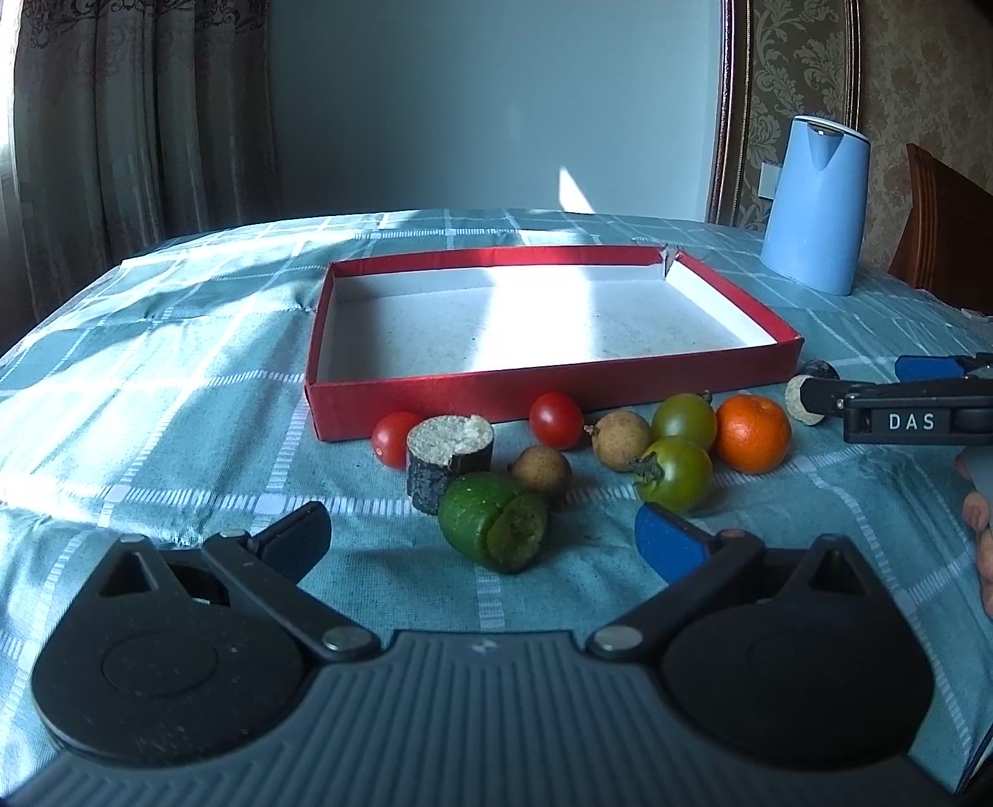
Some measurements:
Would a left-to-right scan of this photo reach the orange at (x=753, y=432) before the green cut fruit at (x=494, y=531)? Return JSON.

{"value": "no"}

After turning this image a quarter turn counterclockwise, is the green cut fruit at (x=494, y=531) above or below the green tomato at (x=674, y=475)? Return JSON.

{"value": "below"}

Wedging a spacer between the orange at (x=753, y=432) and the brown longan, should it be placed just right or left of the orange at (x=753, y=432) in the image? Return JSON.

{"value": "left"}

